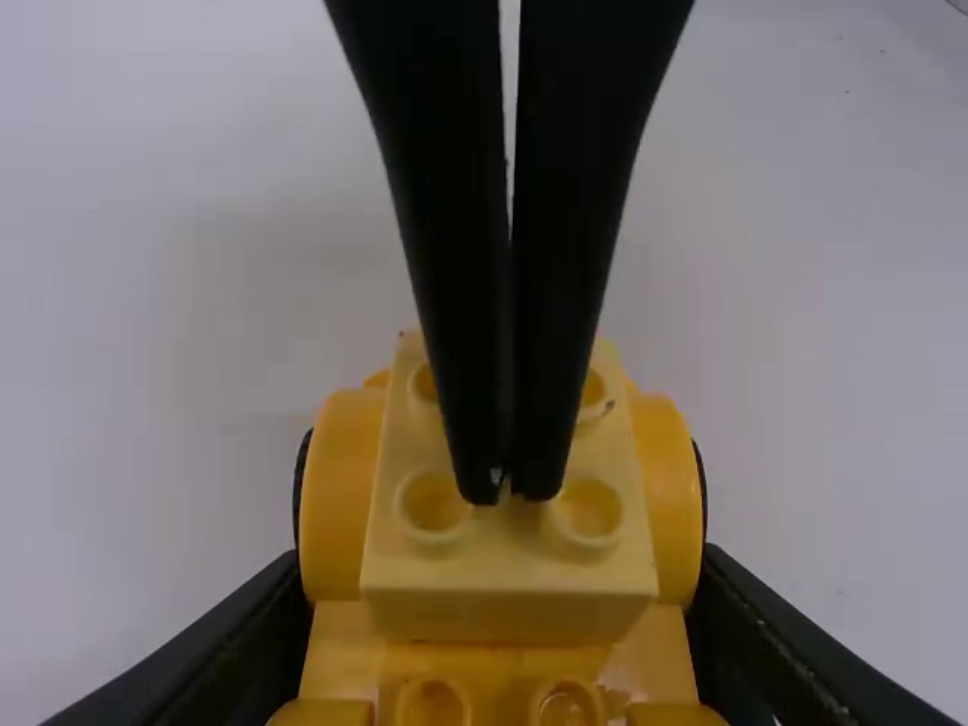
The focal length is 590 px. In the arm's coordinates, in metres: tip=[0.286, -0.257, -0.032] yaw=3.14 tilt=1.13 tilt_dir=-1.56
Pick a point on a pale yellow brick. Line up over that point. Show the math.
Pale yellow brick: pixel (505, 569)
Spot straight below the gripper: (500, 583)
Offset right in the picture ≈ 0.001 m
Offset up in the picture ≈ -0.011 m (measured parallel to the ground, though from here the point appears above the landing spot)
Picture right, in the arm's axes = (cos(yaw), sin(yaw)) = (cos(3.14), sin(3.14)) = (-1.000, 0.002)
Picture up, in the arm's axes = (-sin(yaw), cos(yaw)) = (-0.002, -1.000)
Move = offset right * picture right + offset up * picture up = 0.001 * (-1.000, 0.002) + (-0.011) * (-0.002, -1.000) = (-0.001, 0.011) m
Target = tip + move = (0.286, -0.257) + (-0.001, 0.011) = (0.285, -0.246) m
Length of the move = sqrt((-0.001)^2 + 0.011^2) = 0.011 m
Lined up to begin with (within 0.02 m)? 0.011 < 0.02, so yes
